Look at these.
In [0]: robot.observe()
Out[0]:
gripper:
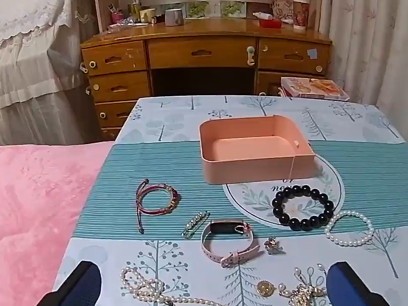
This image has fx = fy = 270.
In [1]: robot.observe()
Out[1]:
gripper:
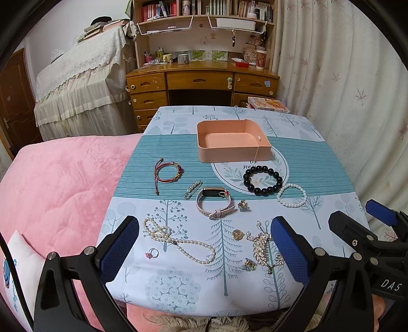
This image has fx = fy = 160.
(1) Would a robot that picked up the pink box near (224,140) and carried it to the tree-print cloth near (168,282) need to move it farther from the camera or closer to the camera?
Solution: Closer
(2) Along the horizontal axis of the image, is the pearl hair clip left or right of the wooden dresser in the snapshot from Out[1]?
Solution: Right
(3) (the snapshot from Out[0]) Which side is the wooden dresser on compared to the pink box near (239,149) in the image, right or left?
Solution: Left
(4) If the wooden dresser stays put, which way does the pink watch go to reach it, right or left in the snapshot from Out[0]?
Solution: Left
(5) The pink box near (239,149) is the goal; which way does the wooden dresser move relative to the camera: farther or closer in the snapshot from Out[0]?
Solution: Closer
